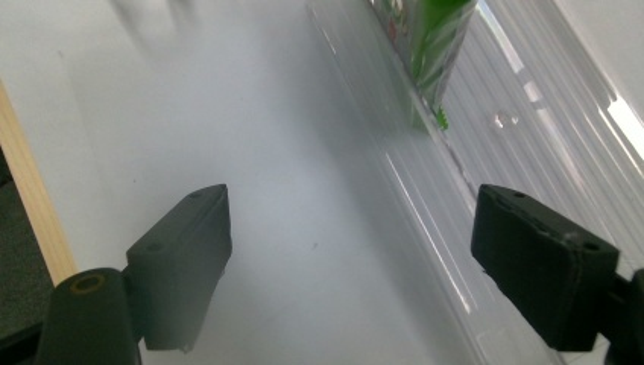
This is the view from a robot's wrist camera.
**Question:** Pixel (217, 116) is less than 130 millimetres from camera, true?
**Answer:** no

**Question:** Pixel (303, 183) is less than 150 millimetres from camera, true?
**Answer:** no

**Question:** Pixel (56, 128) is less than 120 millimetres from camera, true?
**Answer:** no

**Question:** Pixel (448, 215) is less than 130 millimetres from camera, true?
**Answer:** no

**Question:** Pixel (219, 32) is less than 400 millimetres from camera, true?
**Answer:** yes

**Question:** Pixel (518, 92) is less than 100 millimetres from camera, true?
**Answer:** no

